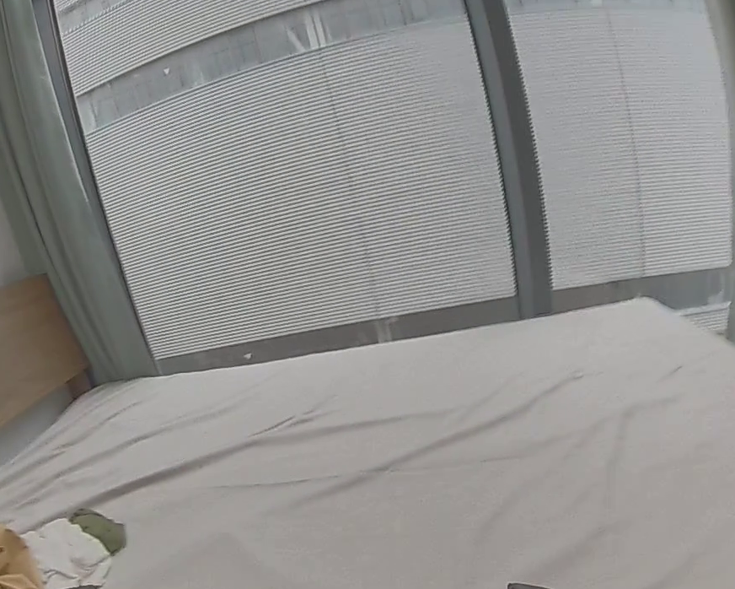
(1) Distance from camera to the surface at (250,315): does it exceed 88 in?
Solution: no
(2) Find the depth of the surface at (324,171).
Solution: It's 141.6 cm away.
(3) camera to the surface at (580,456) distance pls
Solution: 63.5 cm from the camera.
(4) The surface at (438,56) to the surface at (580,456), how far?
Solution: Approximately 121.6 cm.
